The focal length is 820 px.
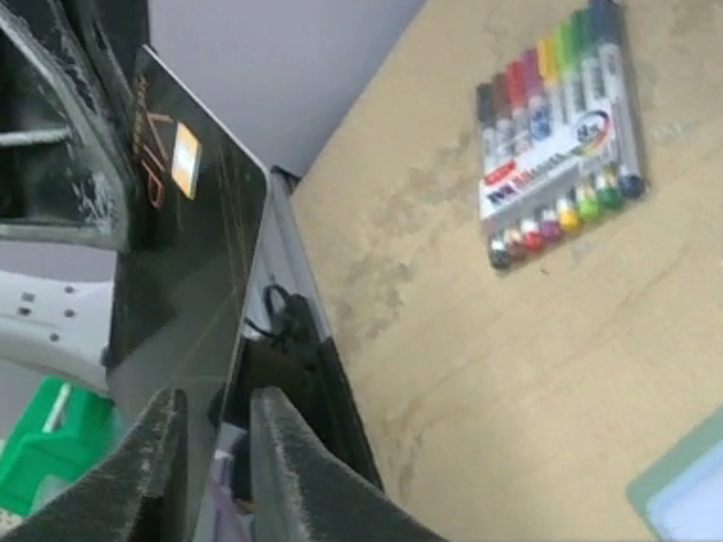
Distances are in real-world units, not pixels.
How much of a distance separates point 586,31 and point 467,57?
135 millimetres

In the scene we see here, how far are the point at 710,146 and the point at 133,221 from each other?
328 millimetres

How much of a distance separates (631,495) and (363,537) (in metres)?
0.315

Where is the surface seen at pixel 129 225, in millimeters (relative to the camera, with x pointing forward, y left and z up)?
(154, 45, 9)

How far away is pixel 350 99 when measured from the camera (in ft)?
2.606

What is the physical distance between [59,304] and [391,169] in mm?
272

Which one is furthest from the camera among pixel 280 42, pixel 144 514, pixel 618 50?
pixel 280 42

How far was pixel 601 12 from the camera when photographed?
0.488m

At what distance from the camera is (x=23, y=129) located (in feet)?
0.645

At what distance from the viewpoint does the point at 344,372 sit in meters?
0.586

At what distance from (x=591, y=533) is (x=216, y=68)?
53.1 cm

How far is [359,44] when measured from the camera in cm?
76.0

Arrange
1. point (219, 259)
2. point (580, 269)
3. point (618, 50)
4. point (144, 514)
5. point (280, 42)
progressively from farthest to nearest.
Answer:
point (280, 42) → point (618, 50) → point (580, 269) → point (219, 259) → point (144, 514)

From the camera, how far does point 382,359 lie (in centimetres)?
55.3

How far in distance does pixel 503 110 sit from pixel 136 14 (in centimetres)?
35.8

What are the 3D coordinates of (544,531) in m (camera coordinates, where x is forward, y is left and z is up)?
(0.392, -0.083, -0.121)

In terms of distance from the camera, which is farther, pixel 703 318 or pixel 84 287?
pixel 84 287

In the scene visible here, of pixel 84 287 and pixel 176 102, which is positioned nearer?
pixel 176 102

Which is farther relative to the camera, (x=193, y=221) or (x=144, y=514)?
(x=193, y=221)

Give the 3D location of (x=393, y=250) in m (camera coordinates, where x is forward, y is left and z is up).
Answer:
(0.595, -0.020, 0.014)

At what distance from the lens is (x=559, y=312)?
0.441 meters

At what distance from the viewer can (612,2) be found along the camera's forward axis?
494 mm

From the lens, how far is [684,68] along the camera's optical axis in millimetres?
441
